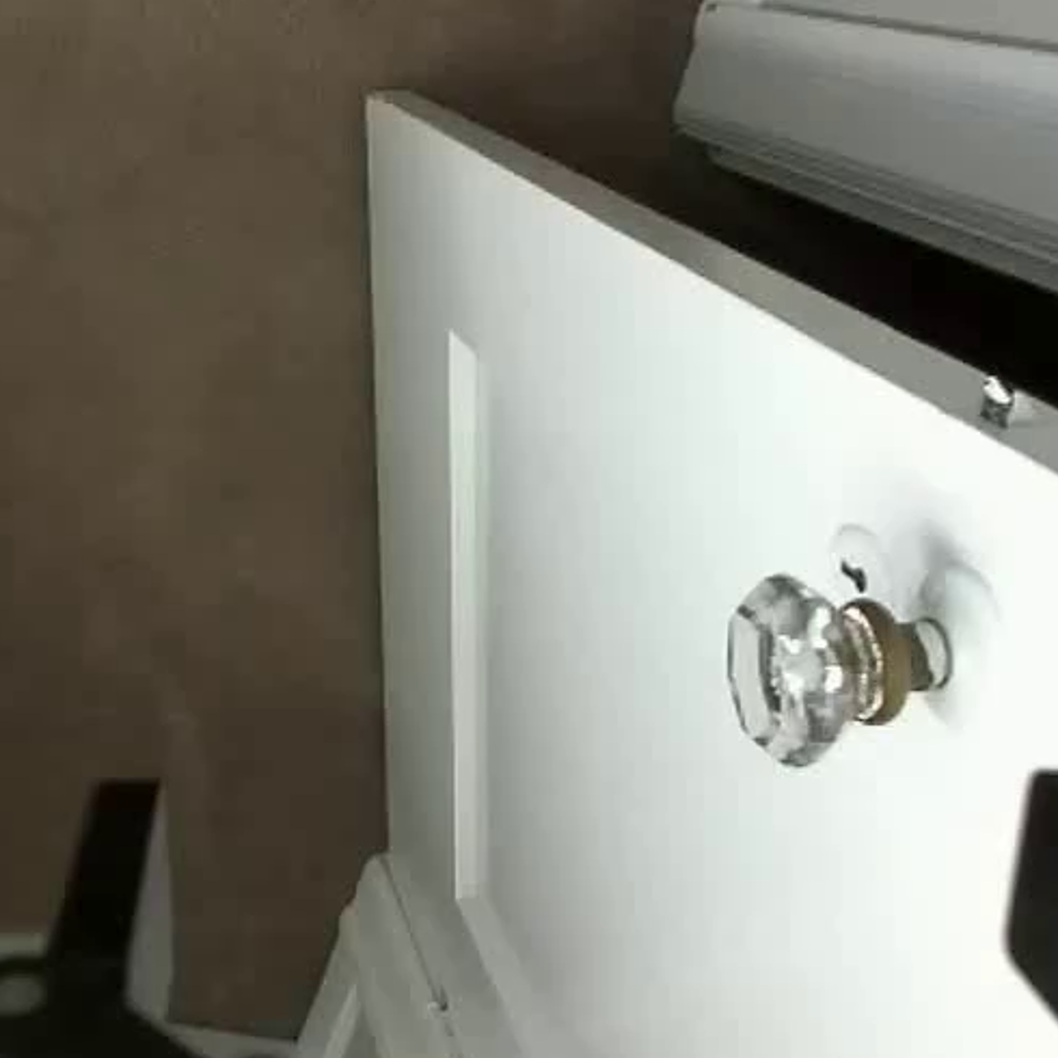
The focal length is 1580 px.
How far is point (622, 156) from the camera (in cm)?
128.7
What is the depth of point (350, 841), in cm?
149.9
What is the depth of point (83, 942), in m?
0.126
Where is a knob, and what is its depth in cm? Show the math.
Location: (832, 661)
Endpoints: (728, 652), (902, 703)
Apparent size = sqrt((902 - 728)^2 + (703 - 652)^2) = 181 px
Actual size ≈ 5.0 cm
Depth = focal length * actual size / apparent size = 1580 * 5.0 / 181 = 43.6 cm
